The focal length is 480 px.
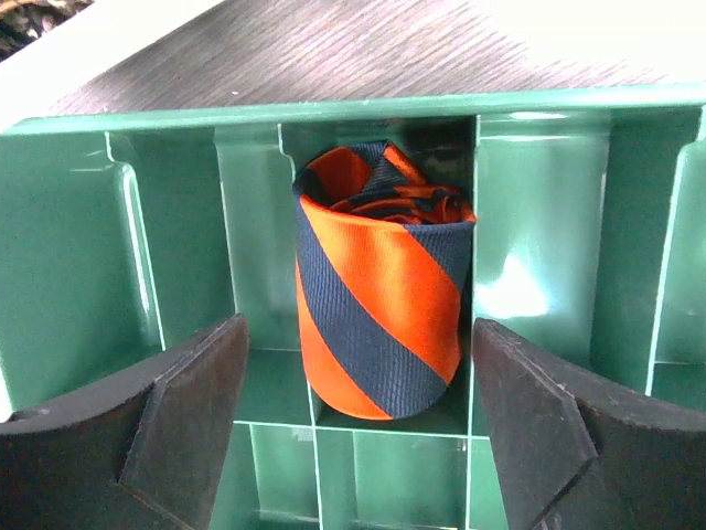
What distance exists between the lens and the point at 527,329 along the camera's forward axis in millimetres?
226

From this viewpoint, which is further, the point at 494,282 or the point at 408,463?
the point at 408,463

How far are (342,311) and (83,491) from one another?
87 millimetres

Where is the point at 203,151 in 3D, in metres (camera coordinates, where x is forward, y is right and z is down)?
(0.221, -0.069, -0.052)

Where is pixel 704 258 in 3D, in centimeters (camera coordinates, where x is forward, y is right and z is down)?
(20.2, 15.3, -0.3)

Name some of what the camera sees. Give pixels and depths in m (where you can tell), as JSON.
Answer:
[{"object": "dark green plastic compartment tray", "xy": [65, 232], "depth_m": 0.215}, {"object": "orange-and-navy diagonal-striped tie", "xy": [378, 299]}]

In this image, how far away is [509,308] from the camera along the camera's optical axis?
225 mm

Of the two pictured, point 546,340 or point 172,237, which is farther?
point 546,340

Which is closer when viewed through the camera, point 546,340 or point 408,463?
point 546,340

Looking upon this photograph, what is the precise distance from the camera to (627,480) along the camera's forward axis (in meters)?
0.062

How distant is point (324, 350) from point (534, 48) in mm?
149

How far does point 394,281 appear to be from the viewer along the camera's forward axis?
13.7 cm

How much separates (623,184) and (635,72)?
0.048m

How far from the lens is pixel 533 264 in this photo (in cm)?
21.7

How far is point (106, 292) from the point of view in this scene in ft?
0.775

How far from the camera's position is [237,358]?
0.465 feet

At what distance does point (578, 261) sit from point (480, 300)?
4.8cm

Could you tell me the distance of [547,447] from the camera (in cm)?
8.8
